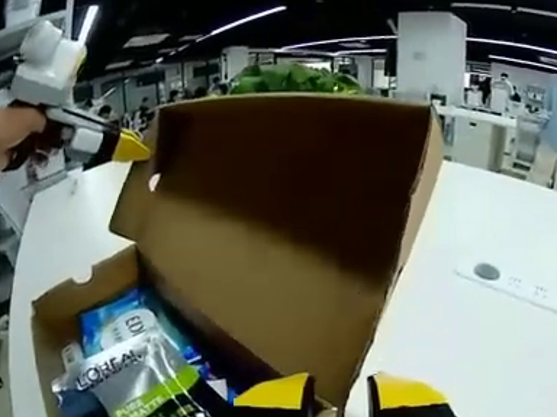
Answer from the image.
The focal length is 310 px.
Looking through the camera, the socket strip @ (550, 304) is about 10 inches away.
From where the picture was taken, the point at (168, 243) is about 11 inches away.
Seen from the camera, the point at (496, 161) lies at a depth of 99 inches.
Looking through the camera, the point at (480, 301) is about 12 inches away.
Measured from the camera, the point at (208, 210) is 10 inches away.
The depth at the point at (100, 194) is 35 inches.
In this photo, of the point at (350, 401) and the point at (196, 171), the more distant one is the point at (196, 171).
